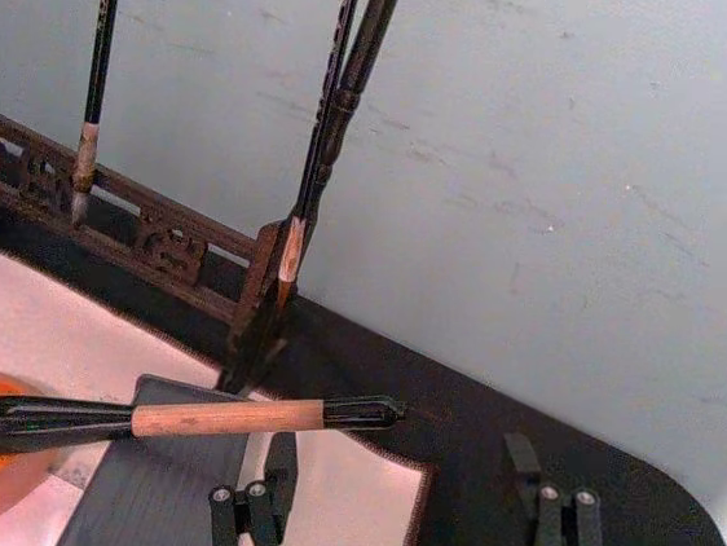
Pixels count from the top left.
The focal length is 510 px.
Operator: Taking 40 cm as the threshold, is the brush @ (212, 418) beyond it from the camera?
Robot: no
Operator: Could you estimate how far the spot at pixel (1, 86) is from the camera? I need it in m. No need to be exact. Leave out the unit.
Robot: 0.52
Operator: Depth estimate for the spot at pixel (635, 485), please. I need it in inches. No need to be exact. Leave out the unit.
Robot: 16
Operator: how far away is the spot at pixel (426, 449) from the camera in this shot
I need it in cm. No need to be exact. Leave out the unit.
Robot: 36
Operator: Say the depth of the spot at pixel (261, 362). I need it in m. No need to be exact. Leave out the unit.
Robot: 0.34
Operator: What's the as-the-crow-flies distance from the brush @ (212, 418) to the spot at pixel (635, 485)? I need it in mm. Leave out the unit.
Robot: 351
